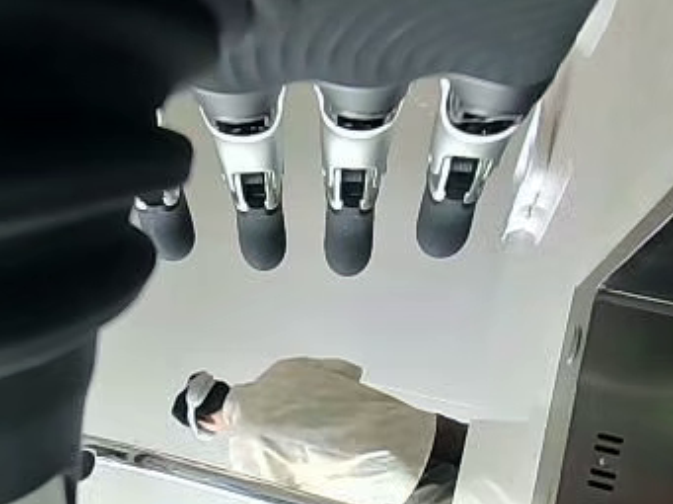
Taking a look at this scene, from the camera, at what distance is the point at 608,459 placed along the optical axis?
459 mm

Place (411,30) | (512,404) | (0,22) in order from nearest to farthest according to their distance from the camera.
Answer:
(0,22)
(411,30)
(512,404)

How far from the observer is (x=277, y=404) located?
1607 millimetres

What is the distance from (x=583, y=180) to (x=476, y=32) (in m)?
0.689

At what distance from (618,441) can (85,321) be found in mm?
489

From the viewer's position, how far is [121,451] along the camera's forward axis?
0.513 meters

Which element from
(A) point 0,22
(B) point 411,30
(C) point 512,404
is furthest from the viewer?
(C) point 512,404

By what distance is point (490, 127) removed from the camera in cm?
14.3

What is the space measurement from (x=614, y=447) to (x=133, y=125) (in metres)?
0.488

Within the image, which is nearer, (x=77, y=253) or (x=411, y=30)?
(x=77, y=253)

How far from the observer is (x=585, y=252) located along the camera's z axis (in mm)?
626

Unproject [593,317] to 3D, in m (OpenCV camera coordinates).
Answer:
(0.195, 0.052, 0.490)

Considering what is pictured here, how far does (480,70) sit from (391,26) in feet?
0.062

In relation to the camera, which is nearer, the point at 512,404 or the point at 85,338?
the point at 85,338

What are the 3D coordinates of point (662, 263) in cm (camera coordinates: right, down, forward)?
(21.0, 1.0, 42.4)

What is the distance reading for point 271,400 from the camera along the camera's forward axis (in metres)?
1.624

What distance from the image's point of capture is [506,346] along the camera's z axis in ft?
2.993

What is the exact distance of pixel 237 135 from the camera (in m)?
0.163

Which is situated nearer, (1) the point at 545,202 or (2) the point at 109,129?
(2) the point at 109,129

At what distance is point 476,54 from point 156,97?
0.044 m

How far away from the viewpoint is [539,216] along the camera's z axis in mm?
924

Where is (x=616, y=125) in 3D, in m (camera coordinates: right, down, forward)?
(0.268, -0.117, 0.648)

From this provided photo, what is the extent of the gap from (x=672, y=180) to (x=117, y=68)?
0.445m
